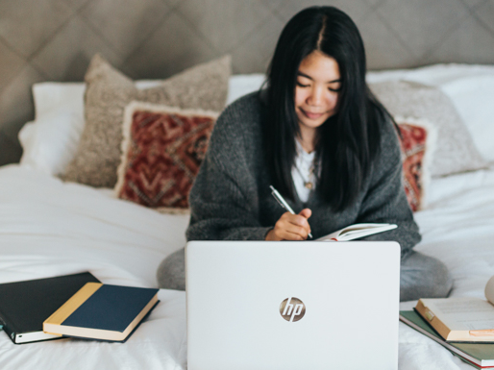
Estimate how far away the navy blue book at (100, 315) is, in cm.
129.0
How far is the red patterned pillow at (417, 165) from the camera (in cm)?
220.7
